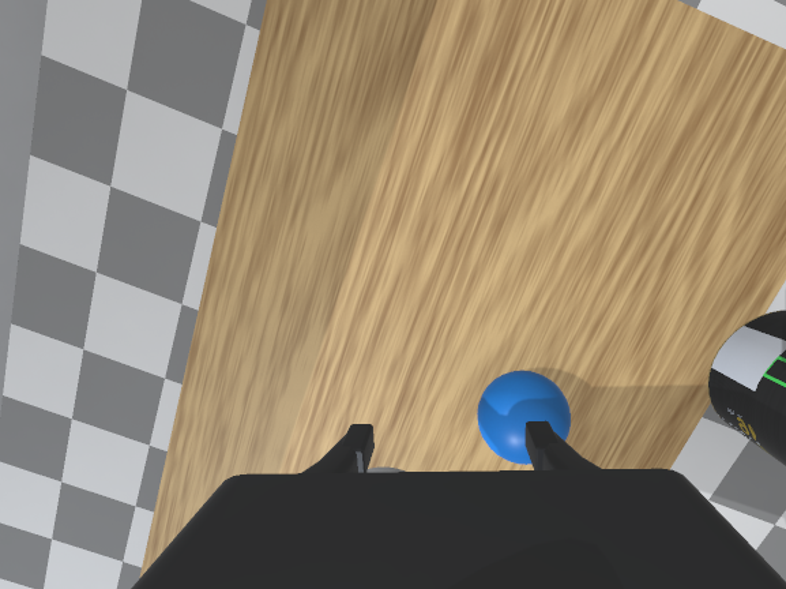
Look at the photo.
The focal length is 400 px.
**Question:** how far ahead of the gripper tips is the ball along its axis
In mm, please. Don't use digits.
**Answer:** thirty-seven millimetres

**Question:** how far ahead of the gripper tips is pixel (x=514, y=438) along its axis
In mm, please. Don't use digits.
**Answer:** thirty-four millimetres

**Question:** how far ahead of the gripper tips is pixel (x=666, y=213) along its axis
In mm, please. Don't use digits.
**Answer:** seventy-four millimetres

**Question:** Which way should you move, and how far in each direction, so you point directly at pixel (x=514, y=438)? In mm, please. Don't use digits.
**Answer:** right by twenty-eight millimetres, down by twenty millimetres

